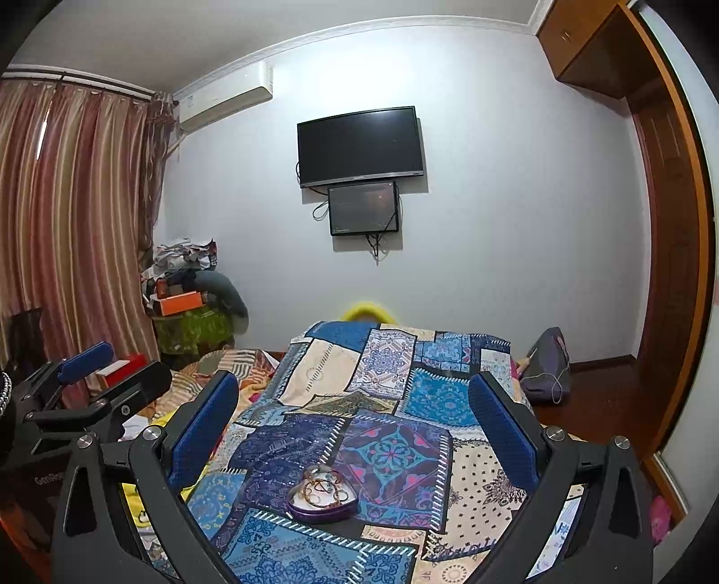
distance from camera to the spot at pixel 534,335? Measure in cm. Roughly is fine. 148 cm
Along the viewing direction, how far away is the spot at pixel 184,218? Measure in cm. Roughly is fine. 192 cm
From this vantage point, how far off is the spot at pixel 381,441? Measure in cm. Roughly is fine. 45 cm
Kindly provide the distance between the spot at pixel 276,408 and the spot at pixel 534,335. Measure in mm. 1603 mm
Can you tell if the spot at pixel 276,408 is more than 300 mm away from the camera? Yes
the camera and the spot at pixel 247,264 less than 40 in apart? No
